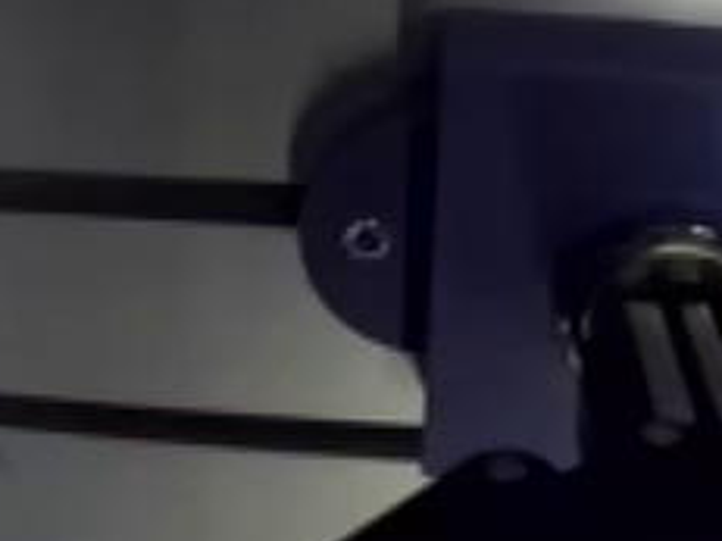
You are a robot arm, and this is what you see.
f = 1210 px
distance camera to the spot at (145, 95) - 20 cm
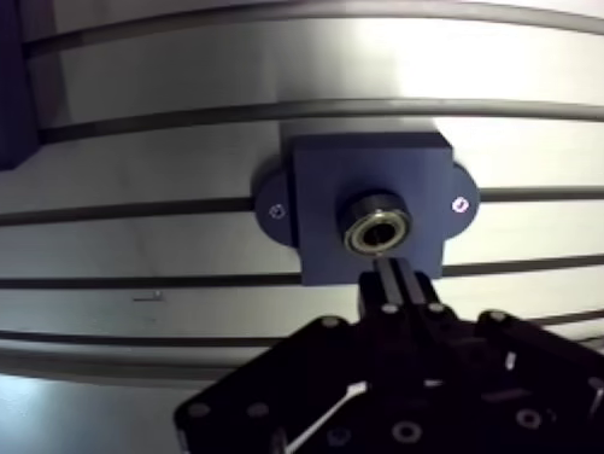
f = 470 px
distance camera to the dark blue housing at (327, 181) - 21 cm
